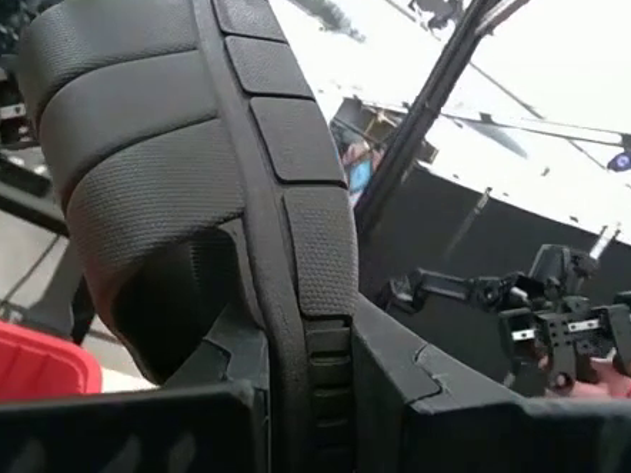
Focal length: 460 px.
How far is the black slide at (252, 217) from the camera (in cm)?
9.7
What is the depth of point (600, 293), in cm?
230.9
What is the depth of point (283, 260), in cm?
8.9
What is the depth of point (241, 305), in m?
0.087
